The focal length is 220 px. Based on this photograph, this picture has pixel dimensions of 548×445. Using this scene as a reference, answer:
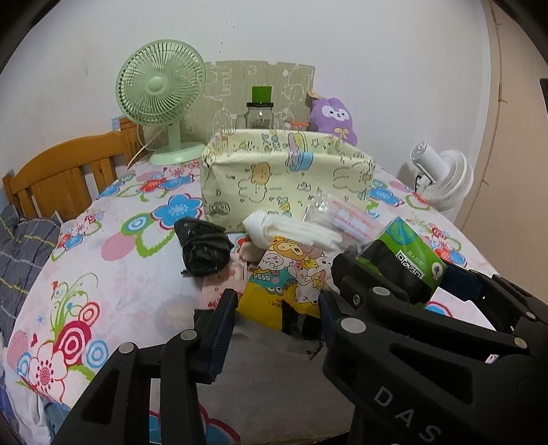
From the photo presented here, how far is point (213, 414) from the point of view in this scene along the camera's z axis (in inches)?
3.68

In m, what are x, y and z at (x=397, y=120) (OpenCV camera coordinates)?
(0.489, -0.419, 0.694)

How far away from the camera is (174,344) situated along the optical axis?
0.210ft

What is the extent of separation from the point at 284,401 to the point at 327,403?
2.9cm

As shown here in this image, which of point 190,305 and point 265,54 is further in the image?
point 265,54

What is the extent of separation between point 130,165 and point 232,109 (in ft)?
1.238

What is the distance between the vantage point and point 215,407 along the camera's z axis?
9.8 cm

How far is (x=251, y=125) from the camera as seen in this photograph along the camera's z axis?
1.708ft

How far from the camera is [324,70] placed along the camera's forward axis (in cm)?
57.1

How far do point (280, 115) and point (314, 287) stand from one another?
2.139 ft

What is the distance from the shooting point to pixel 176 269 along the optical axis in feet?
0.666

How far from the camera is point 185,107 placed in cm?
41.8

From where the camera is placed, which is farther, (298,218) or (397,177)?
(397,177)

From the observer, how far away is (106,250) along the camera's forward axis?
0.709ft

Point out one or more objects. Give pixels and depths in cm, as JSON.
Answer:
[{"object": "fabric box", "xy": [284, 176], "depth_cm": 22.1}, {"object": "yellow cartoon pack", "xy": [284, 274], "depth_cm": 12.2}]

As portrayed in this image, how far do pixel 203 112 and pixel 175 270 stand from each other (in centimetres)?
57.4

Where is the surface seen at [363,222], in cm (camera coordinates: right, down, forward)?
(9.3, -0.1, 21.2)

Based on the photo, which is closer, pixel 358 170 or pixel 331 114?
pixel 358 170
